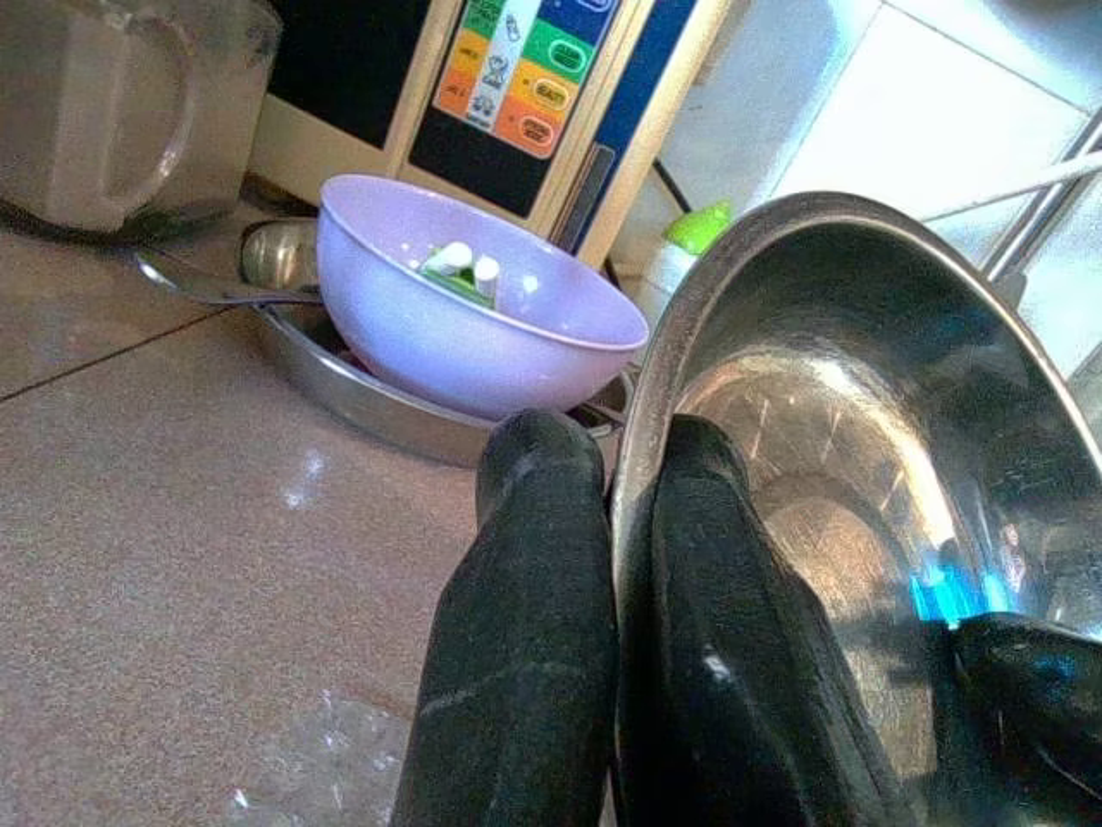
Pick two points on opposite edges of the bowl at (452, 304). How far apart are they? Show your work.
Real span ~ 11.8 cm
Opposite edges: (319, 246), (614, 375)
Apparent span = sqrt((614 - 319)**2 + (375 - 246)**2) = 322 px
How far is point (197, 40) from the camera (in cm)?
25.9
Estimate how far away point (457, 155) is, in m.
0.363
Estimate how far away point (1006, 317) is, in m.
0.158
